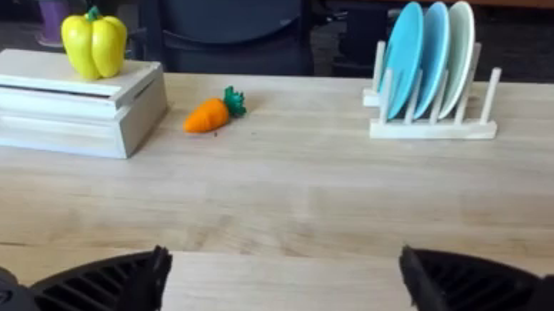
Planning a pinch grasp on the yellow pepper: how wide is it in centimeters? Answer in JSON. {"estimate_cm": 5.7}
